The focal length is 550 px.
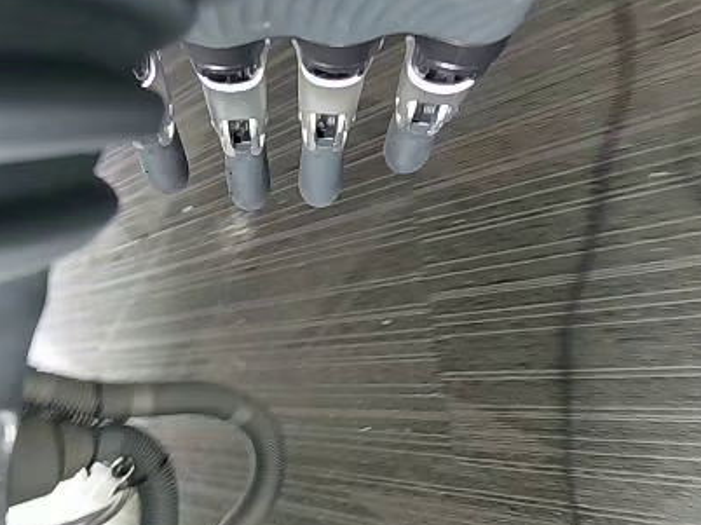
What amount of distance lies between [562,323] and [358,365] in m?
0.287

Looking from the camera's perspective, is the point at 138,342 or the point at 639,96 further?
the point at 138,342

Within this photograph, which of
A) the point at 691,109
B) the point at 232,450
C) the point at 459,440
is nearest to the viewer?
the point at 691,109

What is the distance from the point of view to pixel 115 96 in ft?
0.190

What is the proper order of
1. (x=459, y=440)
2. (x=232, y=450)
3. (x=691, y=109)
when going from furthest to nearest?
(x=232, y=450), (x=459, y=440), (x=691, y=109)

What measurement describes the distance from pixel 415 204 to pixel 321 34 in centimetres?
66.8

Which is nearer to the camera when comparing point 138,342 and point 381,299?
point 381,299

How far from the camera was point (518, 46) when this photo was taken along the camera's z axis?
0.677 meters

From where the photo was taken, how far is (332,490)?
2.817ft

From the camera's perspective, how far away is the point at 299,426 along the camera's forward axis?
35.10 inches

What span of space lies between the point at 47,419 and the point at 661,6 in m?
0.706

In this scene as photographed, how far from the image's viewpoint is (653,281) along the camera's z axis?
61.2 cm

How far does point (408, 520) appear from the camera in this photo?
2.576 ft

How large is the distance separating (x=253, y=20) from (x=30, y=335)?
5.8 cm

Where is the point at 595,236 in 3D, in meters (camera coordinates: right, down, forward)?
(0.262, -0.027, 0.639)

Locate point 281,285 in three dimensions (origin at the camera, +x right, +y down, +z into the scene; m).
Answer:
(-0.114, 0.039, 0.897)

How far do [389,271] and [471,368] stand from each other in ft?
0.550

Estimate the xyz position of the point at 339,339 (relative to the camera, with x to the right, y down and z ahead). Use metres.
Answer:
(-0.018, 0.118, 0.838)

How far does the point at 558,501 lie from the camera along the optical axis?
0.673 meters

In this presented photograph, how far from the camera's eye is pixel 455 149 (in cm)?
72.2

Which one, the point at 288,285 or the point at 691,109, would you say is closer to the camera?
the point at 691,109

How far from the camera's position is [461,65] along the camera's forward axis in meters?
0.134

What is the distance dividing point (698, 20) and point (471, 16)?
0.616m
